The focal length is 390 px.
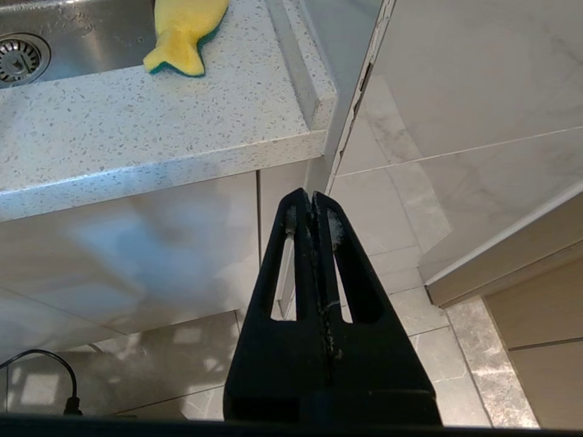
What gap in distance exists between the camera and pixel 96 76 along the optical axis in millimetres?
313

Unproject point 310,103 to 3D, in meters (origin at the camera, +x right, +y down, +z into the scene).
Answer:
(0.013, -0.083, 0.285)

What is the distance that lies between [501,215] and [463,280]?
336 millimetres

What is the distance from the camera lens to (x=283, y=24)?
306 mm

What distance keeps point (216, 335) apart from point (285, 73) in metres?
0.832

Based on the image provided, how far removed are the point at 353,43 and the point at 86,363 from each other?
104.4cm

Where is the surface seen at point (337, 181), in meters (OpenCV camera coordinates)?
(0.039, -0.032, 0.348)

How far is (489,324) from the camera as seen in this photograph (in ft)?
3.535

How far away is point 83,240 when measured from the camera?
0.415 meters

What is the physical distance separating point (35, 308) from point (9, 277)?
16.0 cm

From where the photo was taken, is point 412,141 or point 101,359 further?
point 101,359

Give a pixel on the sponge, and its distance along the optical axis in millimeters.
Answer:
[183, 30], 310 millimeters

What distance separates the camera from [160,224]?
1.393ft

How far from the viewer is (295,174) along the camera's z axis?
1.263 feet

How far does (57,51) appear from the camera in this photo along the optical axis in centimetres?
60.6

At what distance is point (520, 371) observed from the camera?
3.425ft

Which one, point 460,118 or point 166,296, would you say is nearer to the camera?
point 460,118

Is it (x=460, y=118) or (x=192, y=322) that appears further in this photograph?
(x=192, y=322)
